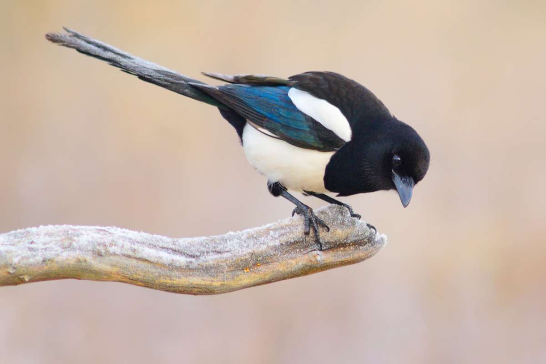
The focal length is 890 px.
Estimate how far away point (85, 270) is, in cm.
78.3
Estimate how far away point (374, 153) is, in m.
0.907
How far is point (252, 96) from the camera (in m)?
0.974
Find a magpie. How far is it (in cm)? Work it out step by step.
Location: (297, 129)
Endpoints: (49, 33), (420, 178)
Span in pixels = √((420 − 49)² + (178 − 33)²) = 398 px
Physical span ≈ 42.0 cm
Distance from the camera = focal length × physical span ÷ span in pixels = 890 × 42.0 ÷ 398 = 93.9 cm
